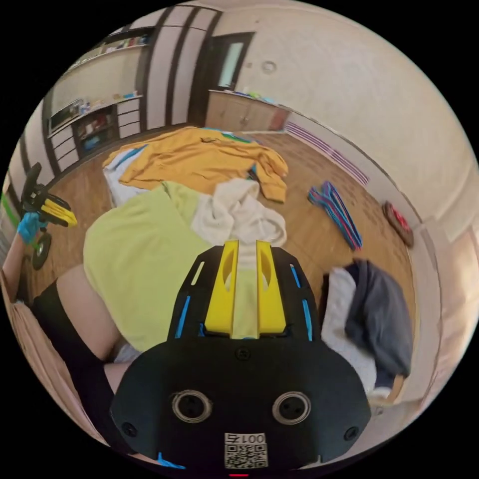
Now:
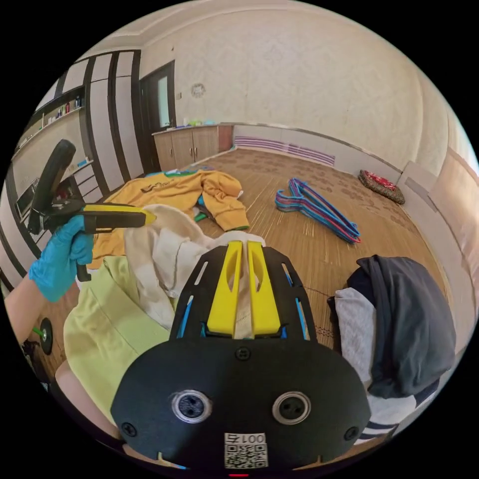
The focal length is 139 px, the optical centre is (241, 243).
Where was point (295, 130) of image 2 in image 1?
[343, 139]
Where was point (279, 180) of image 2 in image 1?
[315, 177]
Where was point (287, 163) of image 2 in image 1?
[326, 166]
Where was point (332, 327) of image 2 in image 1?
[321, 293]
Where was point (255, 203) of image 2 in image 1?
[291, 187]
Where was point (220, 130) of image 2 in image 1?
[277, 111]
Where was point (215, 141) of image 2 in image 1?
[269, 119]
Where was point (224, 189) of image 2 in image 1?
[274, 167]
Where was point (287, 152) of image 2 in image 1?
[330, 156]
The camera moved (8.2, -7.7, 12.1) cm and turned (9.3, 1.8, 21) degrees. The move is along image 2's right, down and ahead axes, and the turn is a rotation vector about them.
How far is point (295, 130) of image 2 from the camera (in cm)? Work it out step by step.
Match in image 1: (343, 139)
Lens distortion: too large to triangulate
Estimated depth ~ 139.0 cm
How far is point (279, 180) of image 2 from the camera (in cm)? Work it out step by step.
Match in image 1: (315, 177)
Lens distortion: too large to triangulate
Estimated depth ~ 86.8 cm
